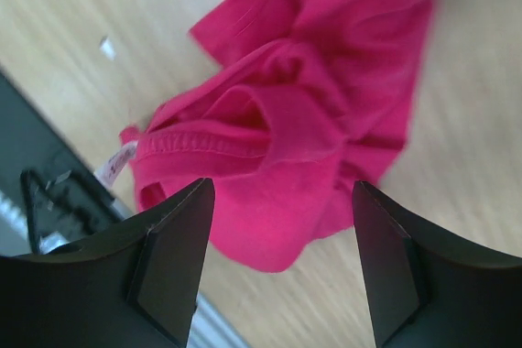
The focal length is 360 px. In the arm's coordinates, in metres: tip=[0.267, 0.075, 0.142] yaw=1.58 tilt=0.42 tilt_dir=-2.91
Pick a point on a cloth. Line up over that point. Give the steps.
Cloth: at (317, 38)
Where the gripper would land: (290, 139)
Offset right in the picture ≈ 0.011 m
Offset up in the picture ≈ 0.044 m
Picture right, in the arm's axes = (cos(yaw), sin(yaw)) = (cos(1.58), sin(1.58)) = (-0.009, 1.000)
Picture up, in the arm's axes = (-sin(yaw), cos(yaw)) = (-1.000, -0.009)
Move = offset right · picture right + offset up · picture up = 0.011 · (-0.009, 1.000) + 0.044 · (-1.000, -0.009) = (-0.044, 0.011) m
New position = tip + move = (0.267, 0.075) + (-0.044, 0.011) = (0.223, 0.086) m
Distance to move = √((-0.044)² + 0.011²) = 0.045 m
Lined up before the move (within 0.02 m)? 0.045 ≥ 0.02, so no
